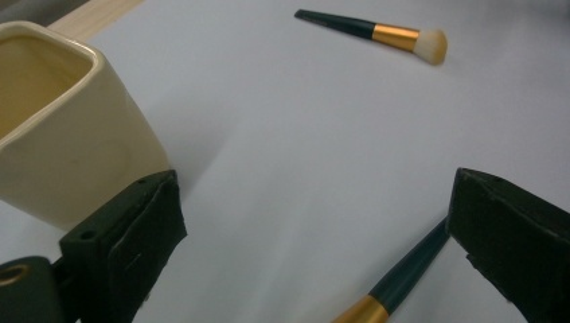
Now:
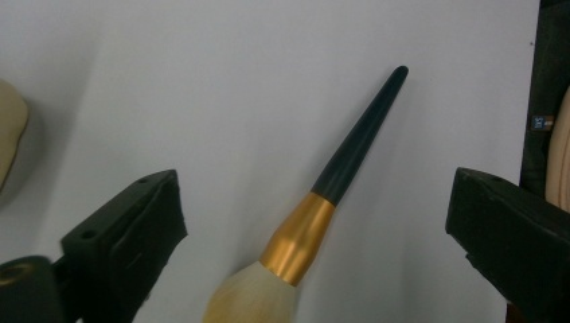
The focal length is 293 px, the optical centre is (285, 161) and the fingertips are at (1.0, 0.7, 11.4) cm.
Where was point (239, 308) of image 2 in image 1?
out of view
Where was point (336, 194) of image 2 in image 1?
[392, 303]
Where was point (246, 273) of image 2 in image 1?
out of view
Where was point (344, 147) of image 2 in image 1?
[404, 262]
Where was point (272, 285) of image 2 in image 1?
out of view
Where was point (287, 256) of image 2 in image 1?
out of view
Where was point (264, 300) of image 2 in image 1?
out of view
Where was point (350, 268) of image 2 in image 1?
out of view
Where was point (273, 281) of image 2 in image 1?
out of view
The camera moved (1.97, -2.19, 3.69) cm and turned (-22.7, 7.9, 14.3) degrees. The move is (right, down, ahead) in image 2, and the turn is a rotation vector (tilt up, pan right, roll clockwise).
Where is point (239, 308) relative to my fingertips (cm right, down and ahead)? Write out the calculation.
Match in image 1: out of view, so can't triangulate
Estimated depth ≈ 12.9 cm
Right of the camera = (x - centre x) · depth / focal length = (239 - 285) · 12.9 / 293 = -2.0 cm
Down from the camera = (y - centre y) · depth / focal length = (308 - 161) · 12.9 / 293 = 6.5 cm
Offset = (right, down, depth) - fingertips = (-2.0, 6.5, 12.9) - (1.0, 0.7, 11.4) = (-3.0, 5.8, 1.5) cm
Between the fingers? no
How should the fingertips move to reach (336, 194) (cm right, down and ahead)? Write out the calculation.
Match in image 1: (392, 303)
Lens distortion: small
Corrected for the turn = (392, 303) rotated by (22.7, -7.9, -14.3) degrees = (355, 154)
Shift in y = 154 - 194 = -40 px
Pixels from centre = 154 - 161 = -7 px
Depth = (focal length · move down - pixels from centre · move ahead) / shift = (293 · (-2.19) - (-7) · 3.69) / (-40) = (-641.67 - (-25.83)) / (-40) = -615.84 / (-40) = 15.4 cm
Right of the camera = (x - centre x) · depth / focal length = (336 - 285) · 15.4 / 293 = 2.7 cm
Down from the camera = (y - centre y) · depth / focal length = (194 - 161) · 15.4 / 293 = 1.7 cm
Offset = (right, down, depth) - fingertips = (2.7, 1.7, 15.4) - (1.0, 0.7, 11.4) = (1.7, 1.0, 4.0) cm
Between the fingers? no
